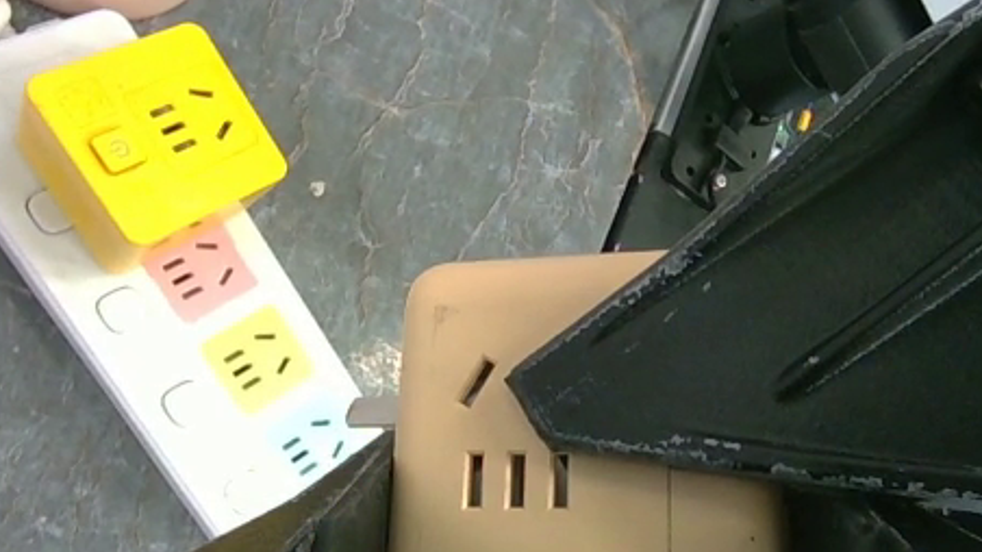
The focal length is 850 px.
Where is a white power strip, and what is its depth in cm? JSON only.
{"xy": [155, 329], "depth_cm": 31.9}
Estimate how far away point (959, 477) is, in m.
0.098
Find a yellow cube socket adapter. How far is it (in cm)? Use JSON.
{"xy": [142, 133], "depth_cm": 27.0}
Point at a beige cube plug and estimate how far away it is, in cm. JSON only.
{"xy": [518, 540], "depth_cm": 11.8}
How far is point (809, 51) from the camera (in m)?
0.459
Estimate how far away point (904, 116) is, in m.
0.110
